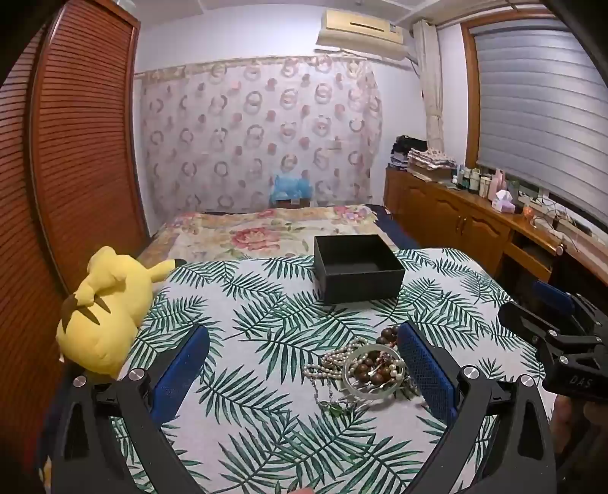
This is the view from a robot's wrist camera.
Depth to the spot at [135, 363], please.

Roughly 23.4cm.

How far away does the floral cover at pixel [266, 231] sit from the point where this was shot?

About 129.8cm from the camera.

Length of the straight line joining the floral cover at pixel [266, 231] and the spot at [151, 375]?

I'd say 125.9cm.

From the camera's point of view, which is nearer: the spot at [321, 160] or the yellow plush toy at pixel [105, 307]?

It looks like the yellow plush toy at pixel [105, 307] is nearer.

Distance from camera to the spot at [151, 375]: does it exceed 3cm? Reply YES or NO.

YES

